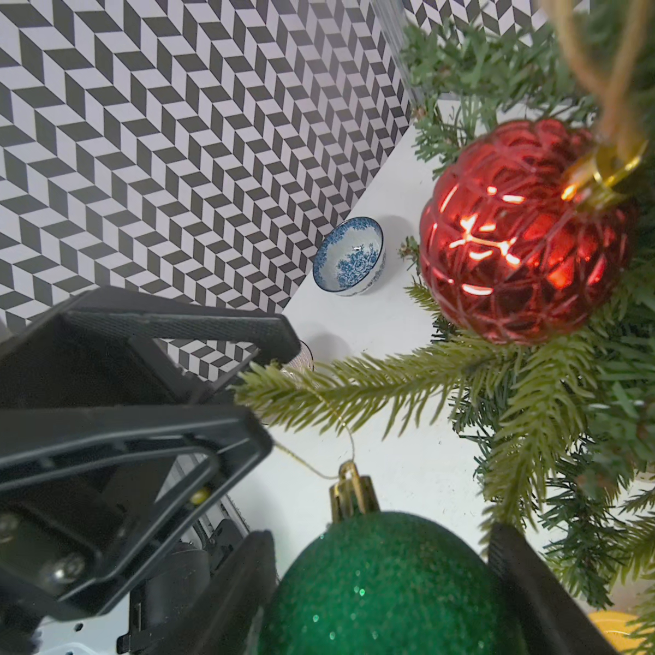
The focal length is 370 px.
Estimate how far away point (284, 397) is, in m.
0.114
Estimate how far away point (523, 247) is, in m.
0.091
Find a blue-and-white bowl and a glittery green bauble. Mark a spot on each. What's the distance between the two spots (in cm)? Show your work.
Blue-and-white bowl: at (349, 260), depth ≈ 62.8 cm
Glittery green bauble: at (388, 588), depth ≈ 6.8 cm
Gap across the image ≈ 16.3 cm
Depth gap = 62.8 - 6.8 = 56.0 cm
Distance = √(gap across the image² + depth gap²) = √(16.3² + 56.0²) = 58.3 cm
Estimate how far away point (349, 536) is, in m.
0.077
